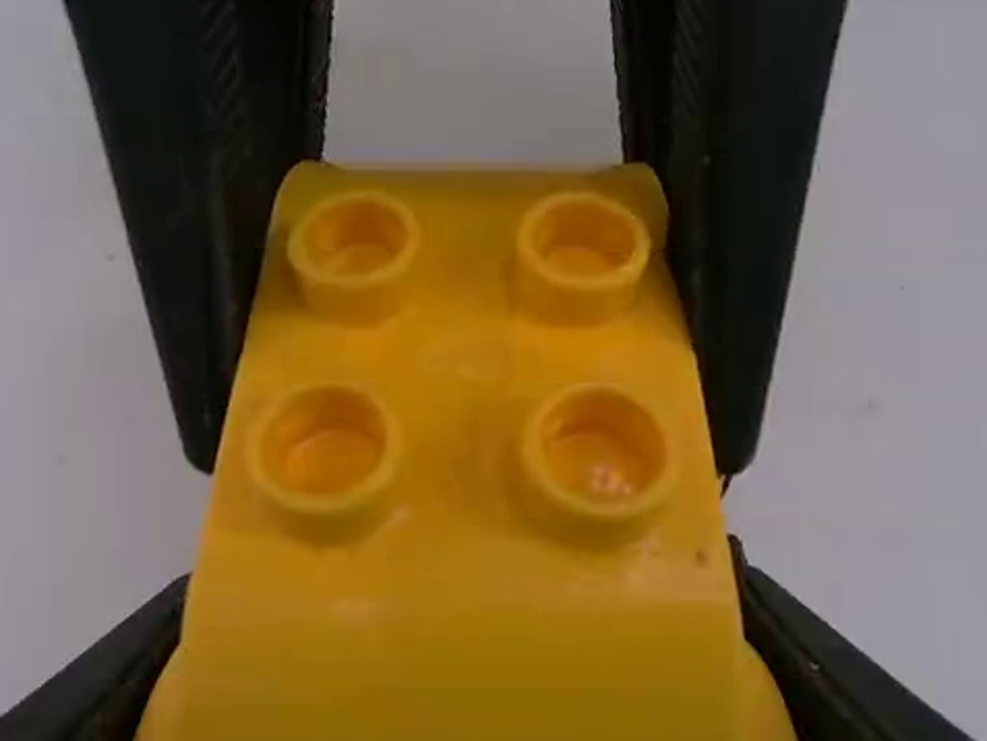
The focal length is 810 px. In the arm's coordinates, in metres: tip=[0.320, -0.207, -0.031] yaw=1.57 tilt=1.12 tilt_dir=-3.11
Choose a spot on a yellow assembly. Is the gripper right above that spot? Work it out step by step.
Yellow assembly: at (458, 543)
Where the gripper would land: (468, 615)
Gap right in the picture ≈ 0.003 m
Gap up in the picture ≈ -0.010 m, after correcting for the viewing angle (in raw pixels, the point is above the landing spot)
Picture right, in the arm's axes = (cos(yaw), sin(yaw)) = (cos(1.57), sin(1.57)) = (0.001, 1.000)
Picture up, in the arm's axes = (-sin(yaw), cos(yaw)) = (-1.000, 0.001)
Move = gap right × picture right + gap up × picture up = 0.003 × (0.001, 1.000) + (-0.010) × (-1.000, 0.001) = (0.010, 0.003) m
New position = tip + move = (0.320, -0.207) + (0.010, 0.003) = (0.330, -0.204) m
Length of the move = √(0.010² + 0.003²) = 0.010 m
Lined up (within 0.02 m)? 0.010 < 0.02, so yes
